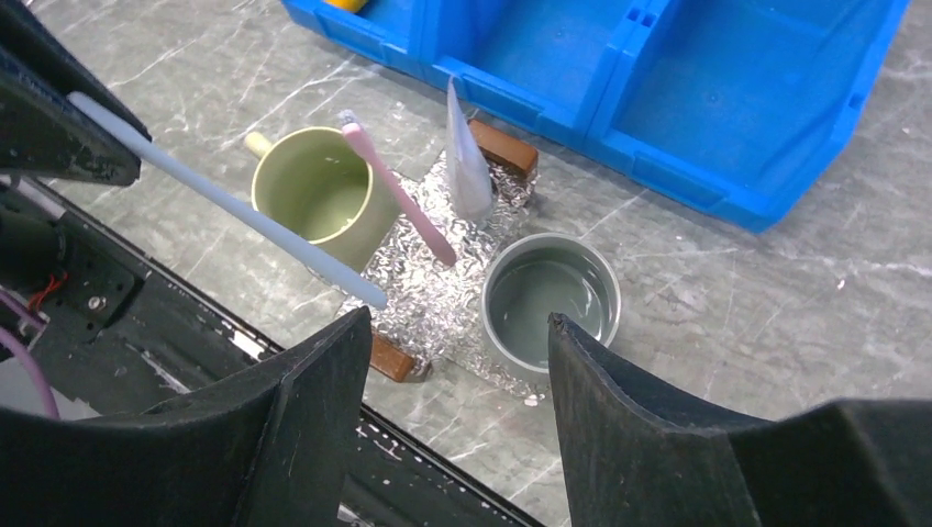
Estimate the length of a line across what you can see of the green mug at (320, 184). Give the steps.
Physical span ≈ 13.0 cm
Endpoints: (246, 139), (390, 227)
Span in pixels = sqrt((390 - 246)^2 + (227 - 139)^2) = 169 px
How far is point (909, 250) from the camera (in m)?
0.379
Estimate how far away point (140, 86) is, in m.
0.483
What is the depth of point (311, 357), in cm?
10.1
